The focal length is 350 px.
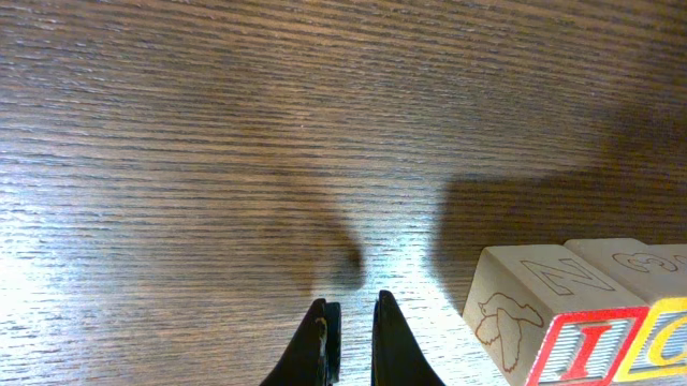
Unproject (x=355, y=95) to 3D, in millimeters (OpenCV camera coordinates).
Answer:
(3, -23, 83)

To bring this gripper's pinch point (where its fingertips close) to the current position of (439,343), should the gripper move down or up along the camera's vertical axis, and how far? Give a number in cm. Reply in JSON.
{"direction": "down", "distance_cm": 1.9}

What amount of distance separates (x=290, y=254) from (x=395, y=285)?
0.114 ft

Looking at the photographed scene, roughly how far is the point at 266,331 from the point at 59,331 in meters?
0.05

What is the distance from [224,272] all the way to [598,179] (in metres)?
0.12

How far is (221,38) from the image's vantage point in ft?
0.24

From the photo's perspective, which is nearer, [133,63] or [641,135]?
[133,63]

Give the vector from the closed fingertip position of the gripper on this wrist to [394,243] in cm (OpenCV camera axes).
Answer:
(1.5, -1.9, 0.6)

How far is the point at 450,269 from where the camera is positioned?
0.11 m

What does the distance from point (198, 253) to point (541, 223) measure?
102mm

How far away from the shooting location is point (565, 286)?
92mm

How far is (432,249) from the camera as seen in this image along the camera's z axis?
0.10 metres

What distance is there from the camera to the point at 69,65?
6.9 cm

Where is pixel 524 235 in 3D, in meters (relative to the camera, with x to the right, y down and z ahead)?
(0.057, 0.013, 0.110)

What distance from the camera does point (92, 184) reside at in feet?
0.26

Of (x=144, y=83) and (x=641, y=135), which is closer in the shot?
(x=144, y=83)

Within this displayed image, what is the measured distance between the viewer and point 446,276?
4.32 inches

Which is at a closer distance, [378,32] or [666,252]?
[378,32]

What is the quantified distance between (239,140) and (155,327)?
0.06 metres

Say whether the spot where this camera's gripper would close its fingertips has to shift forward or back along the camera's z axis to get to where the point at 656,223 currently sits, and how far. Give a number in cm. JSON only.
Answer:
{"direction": "forward", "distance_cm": 2.6}

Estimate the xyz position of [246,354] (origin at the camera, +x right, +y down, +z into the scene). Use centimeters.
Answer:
(-3.0, 4.9, 10.5)

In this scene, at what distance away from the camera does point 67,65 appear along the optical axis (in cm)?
6.9

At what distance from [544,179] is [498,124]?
25 mm

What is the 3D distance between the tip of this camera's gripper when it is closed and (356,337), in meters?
0.02

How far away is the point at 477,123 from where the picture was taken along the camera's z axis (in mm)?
92
